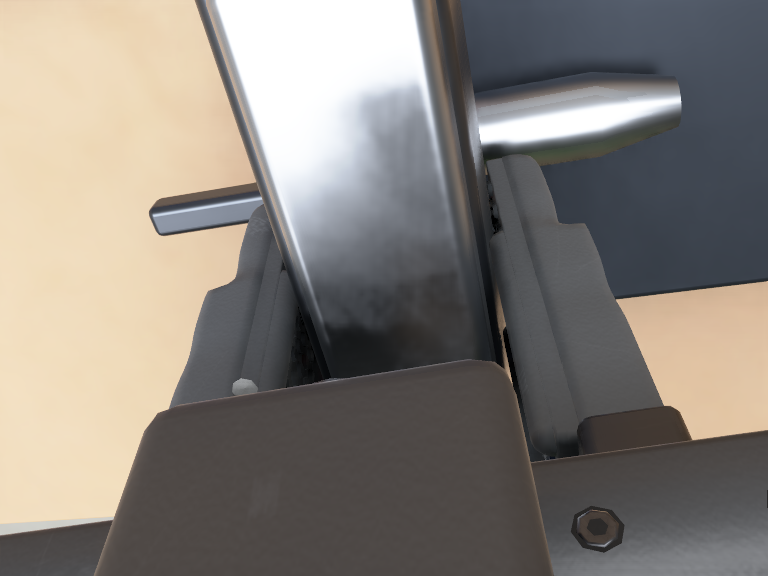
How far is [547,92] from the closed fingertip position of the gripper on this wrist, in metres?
0.05

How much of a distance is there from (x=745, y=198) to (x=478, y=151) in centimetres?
9.5

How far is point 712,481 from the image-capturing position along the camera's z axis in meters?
0.07

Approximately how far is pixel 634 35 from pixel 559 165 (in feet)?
0.12

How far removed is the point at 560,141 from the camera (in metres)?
0.16

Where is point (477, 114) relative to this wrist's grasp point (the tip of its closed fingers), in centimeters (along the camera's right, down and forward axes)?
(1.8, -2.8, 0.5)

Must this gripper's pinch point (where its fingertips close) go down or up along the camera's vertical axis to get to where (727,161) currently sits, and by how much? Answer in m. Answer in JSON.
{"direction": "up", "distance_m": 0.020}

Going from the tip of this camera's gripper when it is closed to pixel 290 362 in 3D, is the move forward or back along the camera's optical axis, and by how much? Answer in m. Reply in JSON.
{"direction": "back", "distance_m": 0.034}

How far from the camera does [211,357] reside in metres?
0.11

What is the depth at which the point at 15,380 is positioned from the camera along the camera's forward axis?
11.10 inches

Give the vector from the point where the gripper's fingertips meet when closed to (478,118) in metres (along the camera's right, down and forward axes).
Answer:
(0.018, -0.027, 0.005)

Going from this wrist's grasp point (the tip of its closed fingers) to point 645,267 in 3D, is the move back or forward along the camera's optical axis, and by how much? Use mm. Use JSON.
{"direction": "forward", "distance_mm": 45}

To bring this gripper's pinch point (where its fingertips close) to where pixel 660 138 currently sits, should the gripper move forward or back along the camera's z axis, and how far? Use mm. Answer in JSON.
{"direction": "forward", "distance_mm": 24}

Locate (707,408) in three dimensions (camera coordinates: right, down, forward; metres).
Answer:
(0.120, 0.045, 0.259)

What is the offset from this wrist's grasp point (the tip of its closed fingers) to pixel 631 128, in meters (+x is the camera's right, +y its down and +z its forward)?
(0.053, -0.024, 0.002)

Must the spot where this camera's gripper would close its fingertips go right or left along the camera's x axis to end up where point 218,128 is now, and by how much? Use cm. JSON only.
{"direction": "left", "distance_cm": 5.5}

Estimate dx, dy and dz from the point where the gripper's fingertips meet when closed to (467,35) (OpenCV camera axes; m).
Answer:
(0.017, -0.049, 0.013)

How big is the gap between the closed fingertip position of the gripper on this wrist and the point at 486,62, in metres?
0.05

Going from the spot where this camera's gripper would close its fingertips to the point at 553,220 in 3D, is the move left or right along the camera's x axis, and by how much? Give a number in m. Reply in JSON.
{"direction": "right", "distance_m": 0.026}
